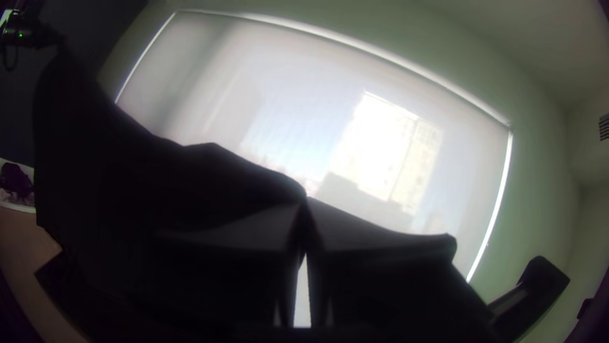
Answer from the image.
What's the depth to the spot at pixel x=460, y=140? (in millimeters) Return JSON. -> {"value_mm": 652}
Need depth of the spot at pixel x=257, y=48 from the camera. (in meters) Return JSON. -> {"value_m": 0.84}
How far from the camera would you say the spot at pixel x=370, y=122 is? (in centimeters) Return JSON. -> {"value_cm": 70}
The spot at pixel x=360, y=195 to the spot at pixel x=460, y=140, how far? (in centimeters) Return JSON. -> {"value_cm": 43}
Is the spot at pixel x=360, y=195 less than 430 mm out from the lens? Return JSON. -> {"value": false}
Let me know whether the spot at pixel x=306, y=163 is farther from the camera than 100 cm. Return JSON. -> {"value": false}
